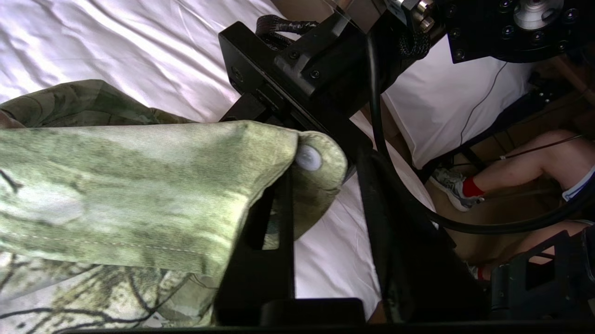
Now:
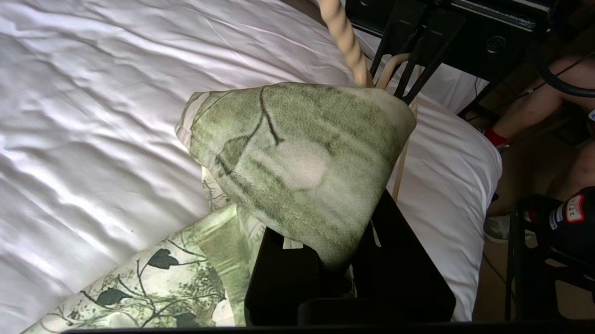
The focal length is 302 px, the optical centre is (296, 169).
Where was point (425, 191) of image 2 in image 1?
[330, 237]
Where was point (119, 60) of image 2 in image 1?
[67, 30]
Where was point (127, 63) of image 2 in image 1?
[74, 35]
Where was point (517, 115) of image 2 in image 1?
[498, 173]
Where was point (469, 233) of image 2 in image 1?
[361, 288]
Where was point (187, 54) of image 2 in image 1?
[143, 40]
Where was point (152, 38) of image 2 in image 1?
[112, 15]
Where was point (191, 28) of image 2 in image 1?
[159, 14]
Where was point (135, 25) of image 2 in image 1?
out of view
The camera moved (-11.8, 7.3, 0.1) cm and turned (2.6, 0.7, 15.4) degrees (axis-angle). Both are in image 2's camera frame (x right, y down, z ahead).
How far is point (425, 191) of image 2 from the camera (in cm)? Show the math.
Same point in image 1: (330, 237)
Lens distortion: small
Without the rotation = (330, 237) rotated by (-2.6, -0.7, -15.4) degrees = (345, 240)
Disparity in x = 345 - 425 = -80 px
Pixels from centre = 345 - 296 = 49 px
Depth = (focal length × move right - pixels from centre × move ahead) / disparity = (302 × (-11.8) - 49 × 0.1) / (-80) = (-3563.6 - 4.9) / (-80) = -3568.5 / (-80) = 44.6 cm
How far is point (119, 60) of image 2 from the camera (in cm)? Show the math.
Same point in image 1: (67, 30)
Lens distortion: small
Without the rotation = (67, 30) rotated by (-2.6, -0.7, -15.4) degrees = (38, 110)
Disparity in x = 38 - 119 = -81 px
Pixels from centre = 38 - 296 = -258 px
Depth = (focal length × move right - pixels from centre × move ahead) / disparity = (302 × (-11.8) - (-258) × 0.1) / (-81) = (-3563.6 - (-25.8)) / (-81) = -3537.8 / (-81) = 43.7 cm
